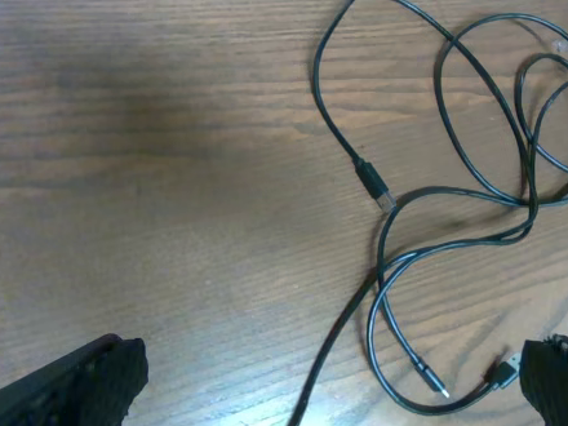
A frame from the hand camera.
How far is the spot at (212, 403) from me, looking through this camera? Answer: I'd say 26.4 cm.
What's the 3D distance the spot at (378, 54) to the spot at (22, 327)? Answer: Estimated: 32.0 cm.
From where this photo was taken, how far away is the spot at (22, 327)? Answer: Depth: 25.4 cm.
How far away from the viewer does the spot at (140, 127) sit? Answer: 29.5 cm.
